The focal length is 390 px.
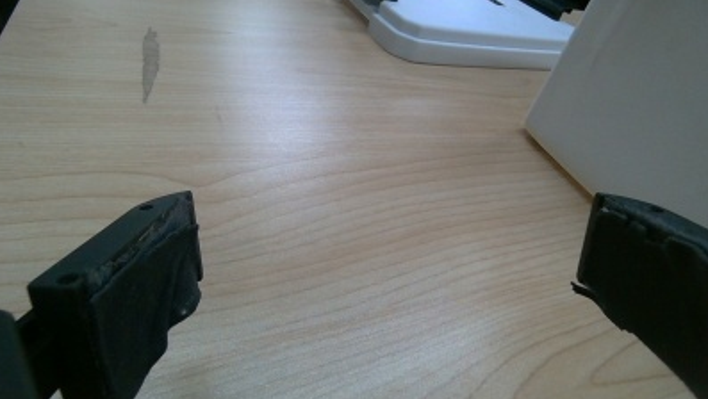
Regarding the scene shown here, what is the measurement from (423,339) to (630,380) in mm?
80

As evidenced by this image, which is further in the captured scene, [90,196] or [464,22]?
[464,22]

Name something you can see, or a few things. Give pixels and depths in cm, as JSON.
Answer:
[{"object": "lid", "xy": [461, 31], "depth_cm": 31.7}]

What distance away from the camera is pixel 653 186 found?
0.629 ft

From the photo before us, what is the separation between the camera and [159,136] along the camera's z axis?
0.601 ft

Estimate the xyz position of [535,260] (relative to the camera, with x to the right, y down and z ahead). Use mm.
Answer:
(86, 29, 182)

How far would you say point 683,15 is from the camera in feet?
0.57

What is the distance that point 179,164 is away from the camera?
0.17 m

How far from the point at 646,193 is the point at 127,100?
0.886ft

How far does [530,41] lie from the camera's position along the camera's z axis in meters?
0.35

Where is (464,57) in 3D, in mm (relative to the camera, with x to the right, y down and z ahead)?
(95, -121, 331)

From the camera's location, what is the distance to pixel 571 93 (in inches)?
9.09

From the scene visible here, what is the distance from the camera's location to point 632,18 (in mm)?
193

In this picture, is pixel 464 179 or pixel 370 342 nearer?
pixel 370 342

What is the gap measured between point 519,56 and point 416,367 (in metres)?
0.32

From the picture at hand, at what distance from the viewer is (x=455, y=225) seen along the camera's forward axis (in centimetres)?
18.8

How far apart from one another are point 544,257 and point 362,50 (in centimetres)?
21.5

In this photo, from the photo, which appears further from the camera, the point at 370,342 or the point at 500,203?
the point at 500,203
